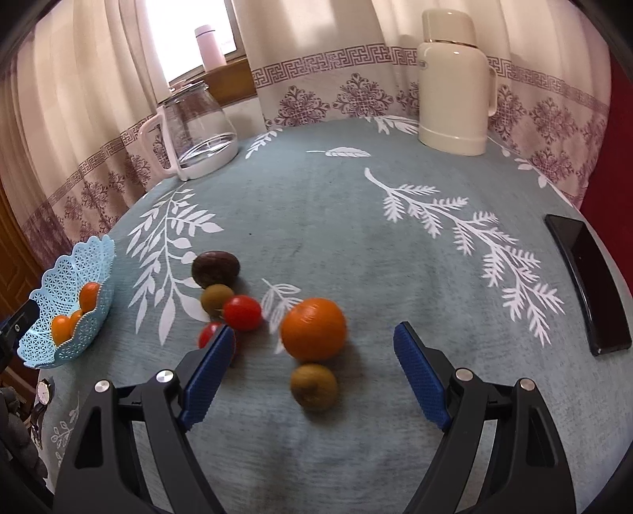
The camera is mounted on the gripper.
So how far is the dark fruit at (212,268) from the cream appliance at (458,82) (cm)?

The distance is about 39.4cm.

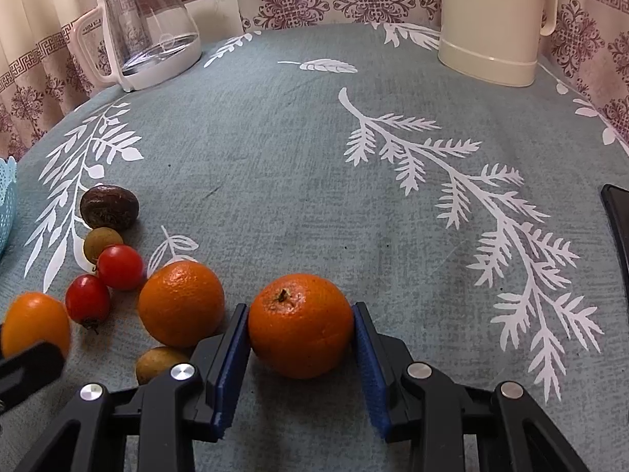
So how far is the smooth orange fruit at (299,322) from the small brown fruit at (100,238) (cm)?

The distance is about 14.0cm.

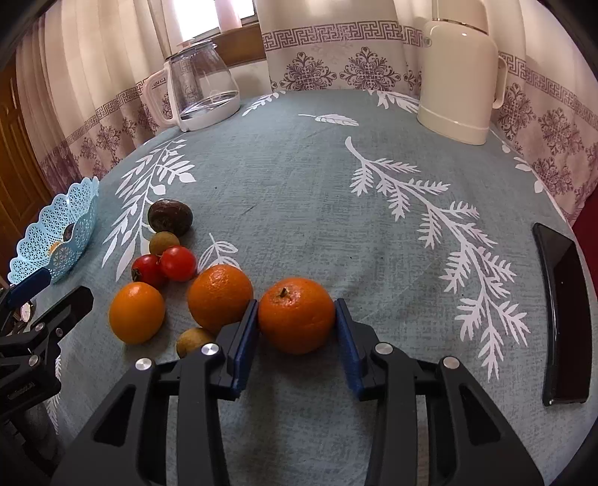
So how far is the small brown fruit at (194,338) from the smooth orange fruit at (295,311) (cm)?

The distance is about 5.8cm.

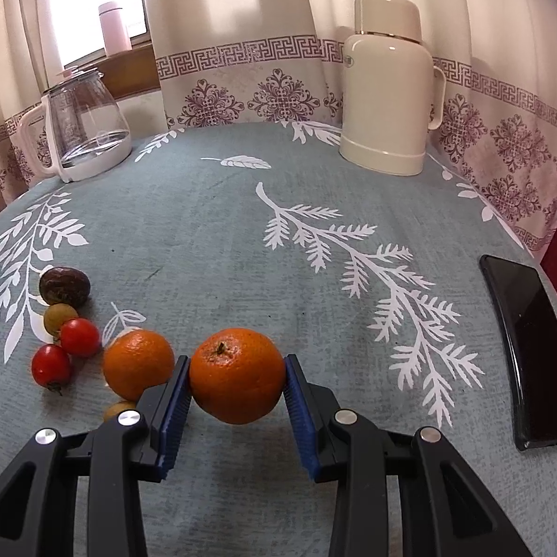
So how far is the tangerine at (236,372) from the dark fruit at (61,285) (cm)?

The distance is about 15.6cm.

